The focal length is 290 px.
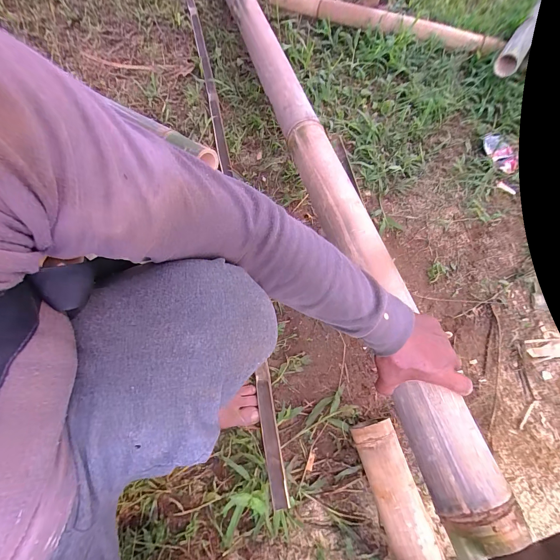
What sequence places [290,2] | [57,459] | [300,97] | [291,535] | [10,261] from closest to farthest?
[10,261] < [57,459] < [291,535] < [300,97] < [290,2]

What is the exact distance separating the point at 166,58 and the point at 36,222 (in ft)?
4.000

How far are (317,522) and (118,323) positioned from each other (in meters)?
0.492

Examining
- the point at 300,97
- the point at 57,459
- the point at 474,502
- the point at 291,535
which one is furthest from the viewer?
the point at 300,97

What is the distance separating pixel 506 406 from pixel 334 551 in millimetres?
416

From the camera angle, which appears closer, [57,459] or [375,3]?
[57,459]

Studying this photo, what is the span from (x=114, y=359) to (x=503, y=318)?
0.739 m

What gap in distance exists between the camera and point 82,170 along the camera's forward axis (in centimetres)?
15.7

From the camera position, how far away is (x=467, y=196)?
0.771 m

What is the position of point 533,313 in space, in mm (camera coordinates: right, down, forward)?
(559, 73, 649)

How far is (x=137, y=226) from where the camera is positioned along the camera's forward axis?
189 millimetres

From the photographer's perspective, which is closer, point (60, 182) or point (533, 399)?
point (60, 182)

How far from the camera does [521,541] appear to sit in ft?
0.990

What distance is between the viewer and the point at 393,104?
93.8 centimetres

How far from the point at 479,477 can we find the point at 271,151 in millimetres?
840

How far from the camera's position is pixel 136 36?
112.7cm

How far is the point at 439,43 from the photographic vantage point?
0.991 meters

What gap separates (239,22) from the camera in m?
1.085

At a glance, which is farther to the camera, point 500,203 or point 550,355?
point 500,203

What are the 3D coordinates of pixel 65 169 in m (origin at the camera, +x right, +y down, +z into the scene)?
(-0.109, -0.056, 0.150)

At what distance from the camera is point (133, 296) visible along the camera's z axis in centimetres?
22.5

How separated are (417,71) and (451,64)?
0.104 metres

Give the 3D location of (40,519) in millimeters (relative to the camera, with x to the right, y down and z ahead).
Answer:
(-181, 182, 223)
